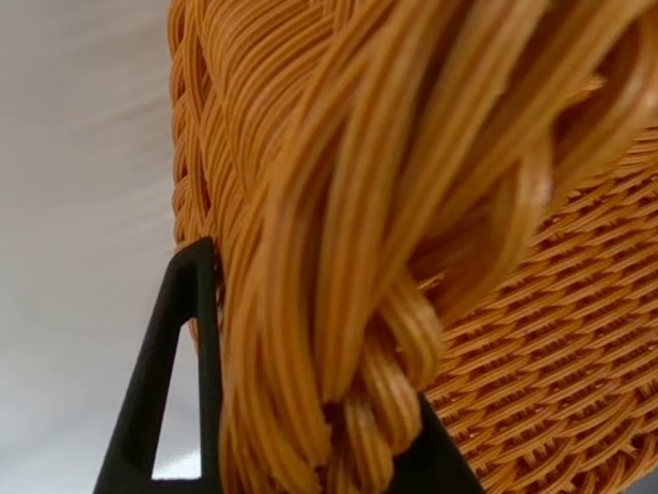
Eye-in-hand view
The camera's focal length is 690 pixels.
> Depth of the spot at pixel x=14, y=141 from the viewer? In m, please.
About 0.178 m.
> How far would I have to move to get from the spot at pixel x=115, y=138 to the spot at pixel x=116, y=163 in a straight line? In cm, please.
About 0.8 cm.
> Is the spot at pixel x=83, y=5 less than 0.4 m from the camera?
Yes.
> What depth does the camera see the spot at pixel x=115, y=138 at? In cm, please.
About 19.5 cm.
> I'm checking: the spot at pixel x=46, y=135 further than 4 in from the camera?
Yes.
